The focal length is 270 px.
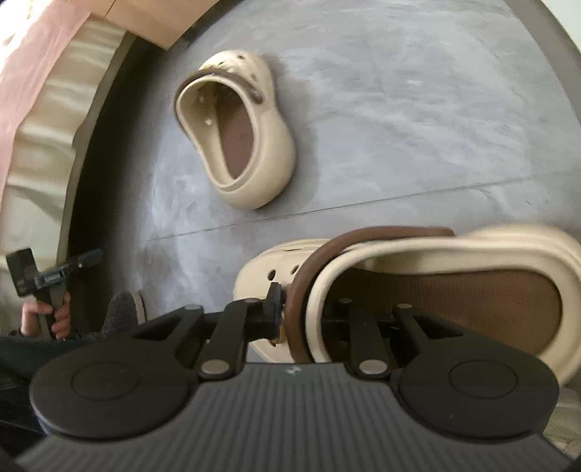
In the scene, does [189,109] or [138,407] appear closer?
[138,407]

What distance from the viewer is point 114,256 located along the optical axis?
64.9 centimetres

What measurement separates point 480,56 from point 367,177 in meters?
0.181

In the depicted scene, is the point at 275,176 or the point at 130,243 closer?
the point at 275,176

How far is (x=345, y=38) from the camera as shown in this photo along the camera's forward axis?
27.7 cm

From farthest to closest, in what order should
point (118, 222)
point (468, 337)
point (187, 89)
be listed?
1. point (118, 222)
2. point (187, 89)
3. point (468, 337)

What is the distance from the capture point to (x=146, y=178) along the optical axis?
553 millimetres

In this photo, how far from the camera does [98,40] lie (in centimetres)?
48.6

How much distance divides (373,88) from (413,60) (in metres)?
0.057

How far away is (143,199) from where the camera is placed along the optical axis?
21.19 inches

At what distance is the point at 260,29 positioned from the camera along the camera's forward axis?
0.390 meters

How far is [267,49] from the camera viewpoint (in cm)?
36.4

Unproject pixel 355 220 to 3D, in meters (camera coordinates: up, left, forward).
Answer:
(0.006, -0.055, 0.238)

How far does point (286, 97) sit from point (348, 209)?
0.581 ft

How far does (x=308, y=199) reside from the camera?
0.271 m

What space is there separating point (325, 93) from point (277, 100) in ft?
0.249

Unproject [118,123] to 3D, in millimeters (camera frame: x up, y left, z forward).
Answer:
(410, 695, 840)
